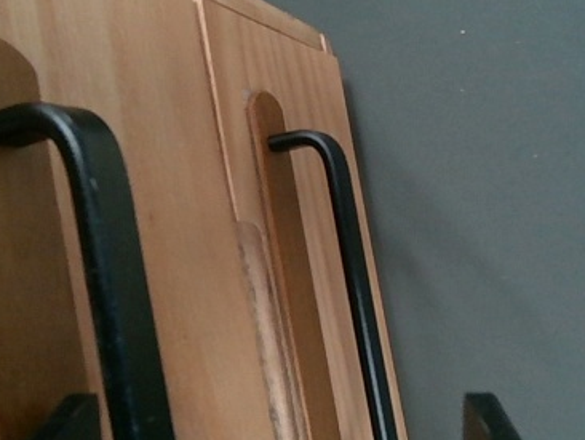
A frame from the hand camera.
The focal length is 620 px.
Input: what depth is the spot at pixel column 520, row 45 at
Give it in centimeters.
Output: Estimated at 34.9 cm.
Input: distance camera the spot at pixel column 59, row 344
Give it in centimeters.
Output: The spot at pixel column 59, row 344 sits about 15.4 cm away.
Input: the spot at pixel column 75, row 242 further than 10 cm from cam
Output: Yes.
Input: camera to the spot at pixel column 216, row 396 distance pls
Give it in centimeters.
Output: Around 21.3 cm.
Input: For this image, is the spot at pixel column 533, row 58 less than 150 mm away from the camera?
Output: No.
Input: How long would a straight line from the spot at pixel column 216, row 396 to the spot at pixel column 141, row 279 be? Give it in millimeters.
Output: It comes to 88 mm.
